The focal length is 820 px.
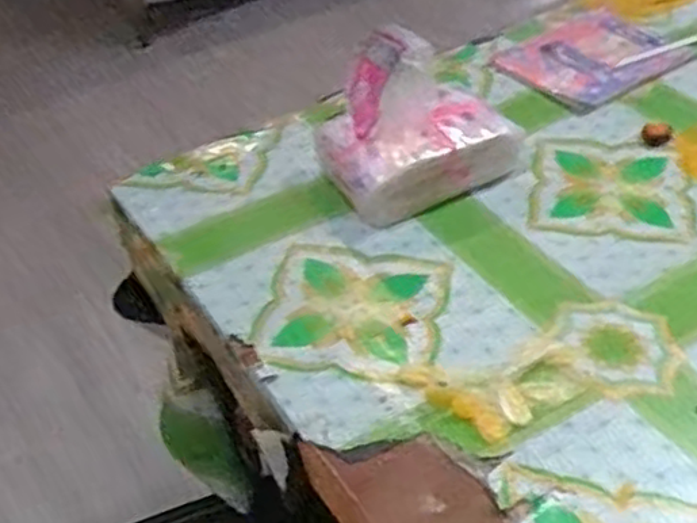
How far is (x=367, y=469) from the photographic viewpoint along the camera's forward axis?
0.56m

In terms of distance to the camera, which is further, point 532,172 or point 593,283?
point 532,172

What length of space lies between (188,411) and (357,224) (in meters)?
0.26

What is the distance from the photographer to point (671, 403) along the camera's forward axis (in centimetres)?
59.9

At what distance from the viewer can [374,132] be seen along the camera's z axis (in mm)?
752

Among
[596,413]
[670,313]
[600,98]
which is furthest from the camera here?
[600,98]

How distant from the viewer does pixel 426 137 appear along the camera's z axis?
2.471 feet

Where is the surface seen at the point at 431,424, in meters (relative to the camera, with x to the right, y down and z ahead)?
(0.058, 0.115, 0.577)

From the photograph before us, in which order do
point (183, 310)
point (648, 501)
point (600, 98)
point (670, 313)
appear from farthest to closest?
1. point (600, 98)
2. point (183, 310)
3. point (670, 313)
4. point (648, 501)

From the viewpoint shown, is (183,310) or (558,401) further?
(183,310)

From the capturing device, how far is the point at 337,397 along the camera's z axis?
0.60 meters

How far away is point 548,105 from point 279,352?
1.500 feet

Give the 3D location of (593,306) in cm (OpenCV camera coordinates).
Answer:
(20.1, 3.7, 67.6)

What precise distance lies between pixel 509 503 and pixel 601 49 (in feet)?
2.11

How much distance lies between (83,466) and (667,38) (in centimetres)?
110.8

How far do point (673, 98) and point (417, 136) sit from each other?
33.6 cm

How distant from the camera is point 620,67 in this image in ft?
3.14

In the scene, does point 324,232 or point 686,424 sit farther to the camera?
point 324,232

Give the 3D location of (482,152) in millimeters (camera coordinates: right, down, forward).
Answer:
(128, -104, 782)

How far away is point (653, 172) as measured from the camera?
2.634 feet

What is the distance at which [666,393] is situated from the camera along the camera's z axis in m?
0.61

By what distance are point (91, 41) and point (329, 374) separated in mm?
2454

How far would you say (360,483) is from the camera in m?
0.55
